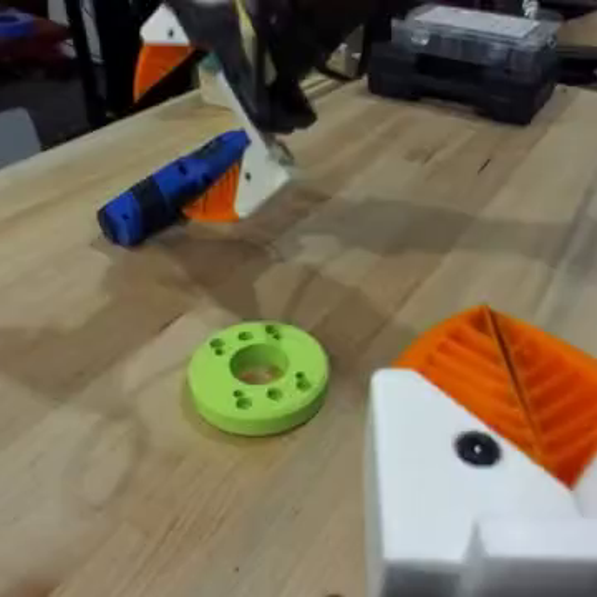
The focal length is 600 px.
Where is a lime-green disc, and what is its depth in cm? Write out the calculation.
Position in the image: (257, 373)
Endpoints: (189, 378), (327, 378)
Size in the image = 327 - 189 = 138 px
Real size ≈ 8.5 cm
Distance from the camera = focal length × real size / size in the image = 600 × 8.5 / 138 = 37.0 cm
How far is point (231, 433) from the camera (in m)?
0.364
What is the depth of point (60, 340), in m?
0.425
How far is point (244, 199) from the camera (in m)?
0.467
